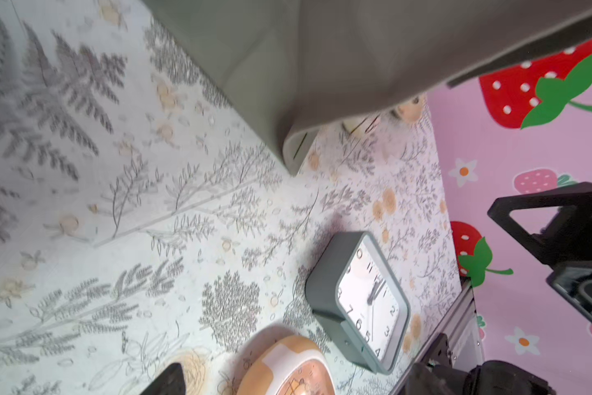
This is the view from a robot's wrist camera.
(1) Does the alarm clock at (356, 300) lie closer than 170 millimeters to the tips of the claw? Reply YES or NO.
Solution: NO
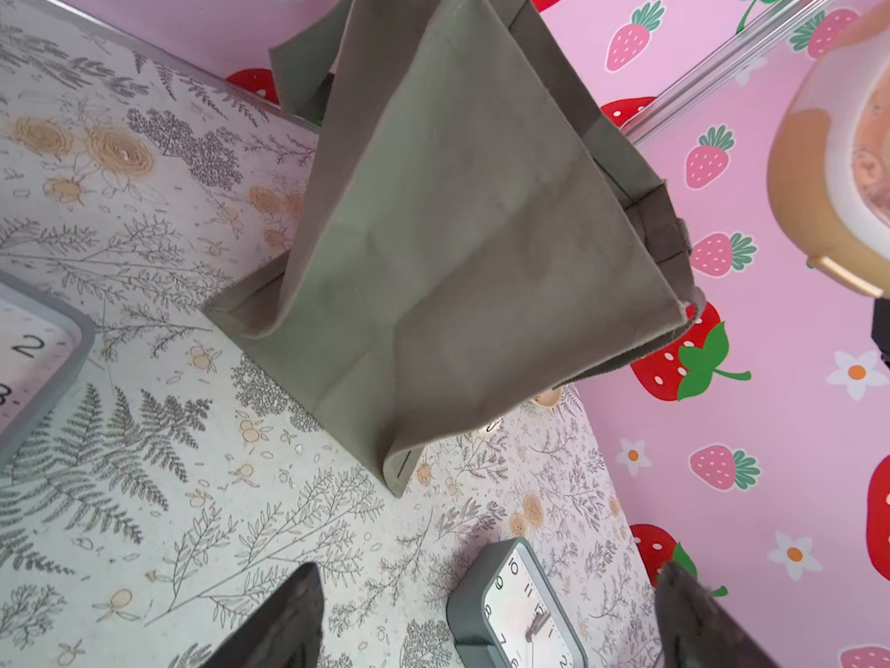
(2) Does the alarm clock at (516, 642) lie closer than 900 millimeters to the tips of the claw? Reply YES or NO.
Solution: YES
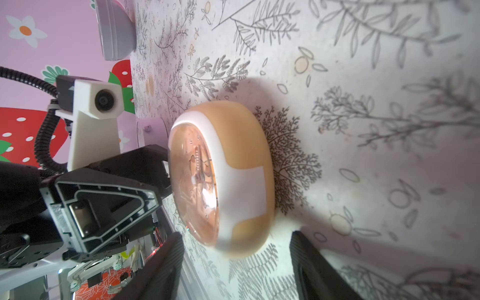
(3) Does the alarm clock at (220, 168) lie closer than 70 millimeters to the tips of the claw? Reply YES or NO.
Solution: YES
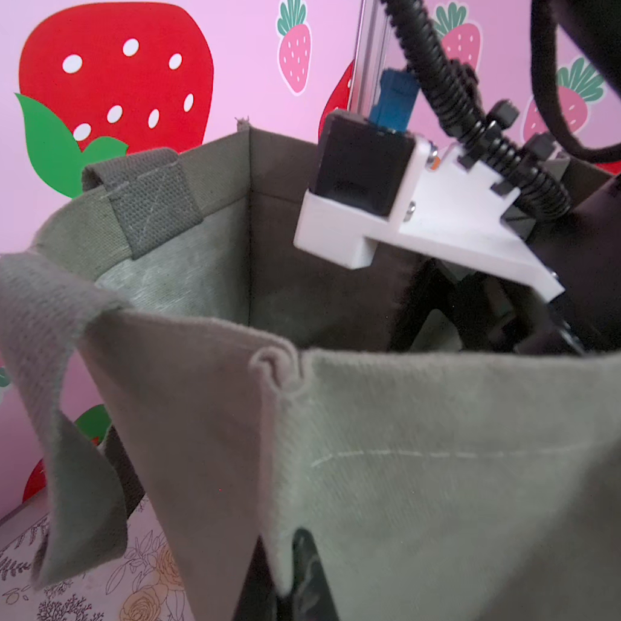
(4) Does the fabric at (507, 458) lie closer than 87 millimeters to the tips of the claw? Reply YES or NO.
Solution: YES
